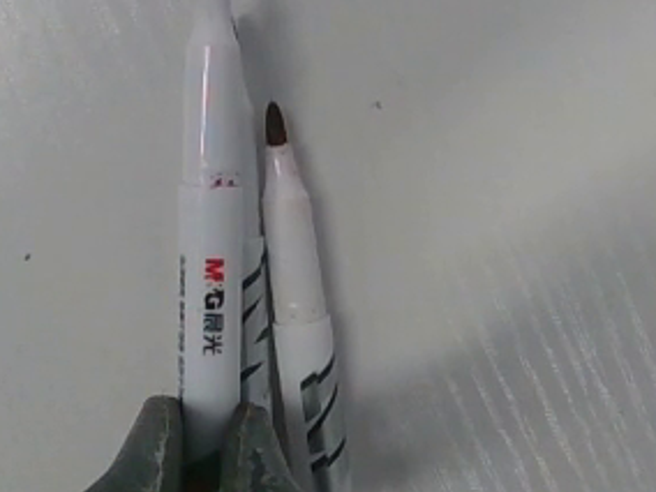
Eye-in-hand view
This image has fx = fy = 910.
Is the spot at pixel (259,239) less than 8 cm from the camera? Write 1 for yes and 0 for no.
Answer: 0
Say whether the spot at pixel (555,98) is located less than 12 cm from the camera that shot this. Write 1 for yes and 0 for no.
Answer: 0
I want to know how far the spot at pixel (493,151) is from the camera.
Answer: The depth at the spot at pixel (493,151) is 15.6 cm.
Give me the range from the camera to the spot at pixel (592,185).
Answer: Measured from the camera, the spot at pixel (592,185) is 15.9 cm away.
